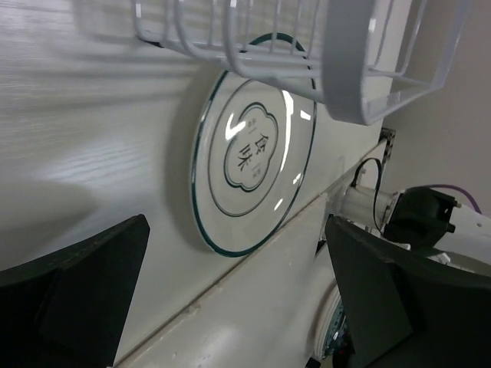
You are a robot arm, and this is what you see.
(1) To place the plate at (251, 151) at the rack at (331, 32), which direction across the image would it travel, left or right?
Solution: right
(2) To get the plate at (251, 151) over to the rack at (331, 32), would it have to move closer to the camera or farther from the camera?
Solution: closer
